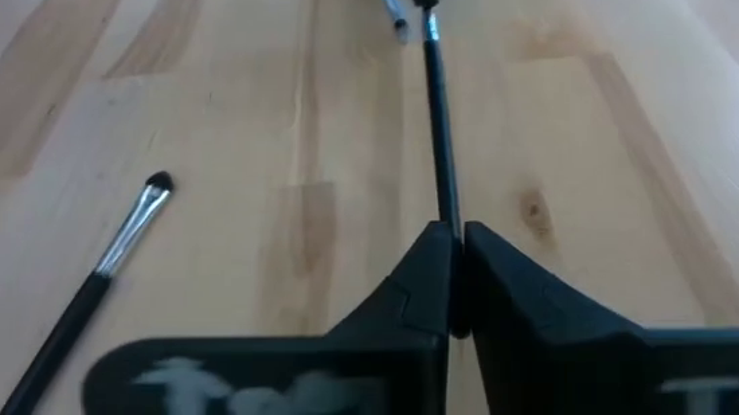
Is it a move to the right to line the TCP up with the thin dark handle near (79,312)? no
